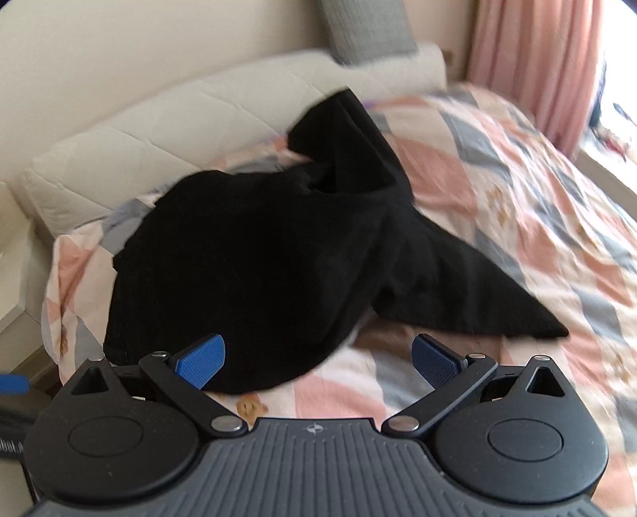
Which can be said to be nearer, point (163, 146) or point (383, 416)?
point (383, 416)

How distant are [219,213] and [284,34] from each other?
769 mm

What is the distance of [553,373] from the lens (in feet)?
0.220

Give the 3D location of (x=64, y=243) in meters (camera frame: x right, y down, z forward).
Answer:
(-0.436, -0.045, 0.376)

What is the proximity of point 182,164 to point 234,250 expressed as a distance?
16.88 inches

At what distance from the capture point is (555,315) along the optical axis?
422 millimetres

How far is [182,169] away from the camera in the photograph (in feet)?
1.956

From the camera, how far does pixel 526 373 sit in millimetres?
70

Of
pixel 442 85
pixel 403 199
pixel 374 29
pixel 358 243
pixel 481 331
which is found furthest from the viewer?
pixel 442 85

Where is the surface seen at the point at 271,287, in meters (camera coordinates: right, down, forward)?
(-0.044, 0.018, 0.294)

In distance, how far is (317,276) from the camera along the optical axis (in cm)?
27.6

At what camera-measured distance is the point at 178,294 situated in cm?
29.6

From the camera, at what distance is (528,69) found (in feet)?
3.263

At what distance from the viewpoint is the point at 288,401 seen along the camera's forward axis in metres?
0.316

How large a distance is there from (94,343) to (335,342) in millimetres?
353

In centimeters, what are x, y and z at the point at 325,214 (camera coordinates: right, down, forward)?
(0.9, -5.0, 26.8)

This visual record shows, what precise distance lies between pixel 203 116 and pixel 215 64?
232 millimetres

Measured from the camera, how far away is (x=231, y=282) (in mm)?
295

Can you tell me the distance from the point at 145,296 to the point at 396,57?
1.039 metres

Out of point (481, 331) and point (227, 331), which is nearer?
point (227, 331)

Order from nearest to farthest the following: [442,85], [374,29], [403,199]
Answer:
[403,199]
[374,29]
[442,85]

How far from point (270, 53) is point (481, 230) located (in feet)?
2.516
